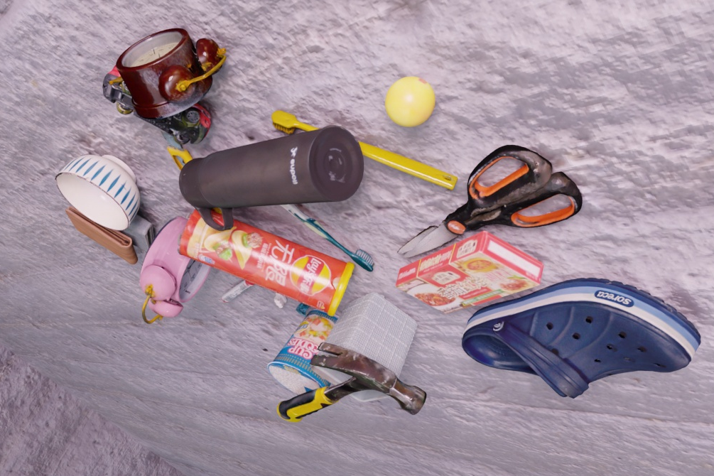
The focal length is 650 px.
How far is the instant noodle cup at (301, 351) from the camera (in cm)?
95.5
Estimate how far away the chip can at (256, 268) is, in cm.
82.1
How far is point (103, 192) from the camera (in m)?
0.86
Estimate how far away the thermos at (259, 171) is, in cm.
68.1
